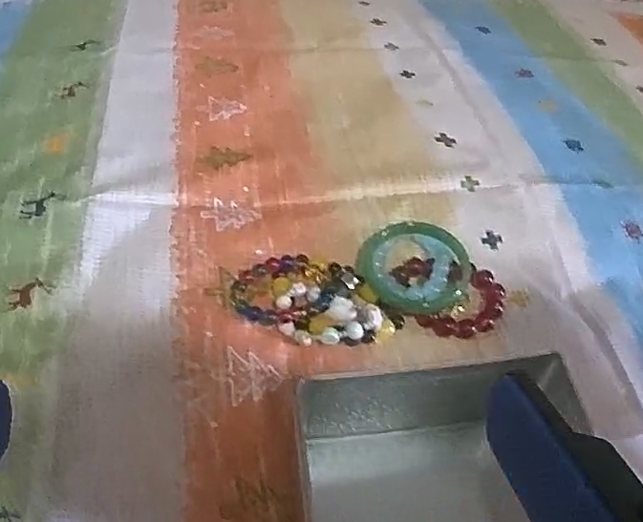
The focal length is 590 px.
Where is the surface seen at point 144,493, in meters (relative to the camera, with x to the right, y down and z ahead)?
(-0.088, 0.122, 0.277)

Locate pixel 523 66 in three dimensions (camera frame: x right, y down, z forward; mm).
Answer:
(239, -219, 626)

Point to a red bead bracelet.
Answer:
[477, 314]

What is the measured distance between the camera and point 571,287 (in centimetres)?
41.1

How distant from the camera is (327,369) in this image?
352mm

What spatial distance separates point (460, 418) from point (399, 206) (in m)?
0.181

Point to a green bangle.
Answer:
[417, 266]

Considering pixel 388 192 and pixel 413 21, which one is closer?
pixel 388 192

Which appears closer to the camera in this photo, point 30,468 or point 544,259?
point 30,468

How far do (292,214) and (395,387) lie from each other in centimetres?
18.5

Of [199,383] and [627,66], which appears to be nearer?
[199,383]

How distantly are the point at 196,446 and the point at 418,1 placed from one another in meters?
0.635

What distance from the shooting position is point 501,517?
0.291 metres

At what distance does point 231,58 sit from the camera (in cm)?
56.6

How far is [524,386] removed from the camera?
0.108 meters

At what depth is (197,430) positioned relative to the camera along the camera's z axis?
1.010 ft

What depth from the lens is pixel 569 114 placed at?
22.48 inches

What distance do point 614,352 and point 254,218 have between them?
27.8cm

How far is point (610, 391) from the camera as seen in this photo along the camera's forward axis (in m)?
0.348
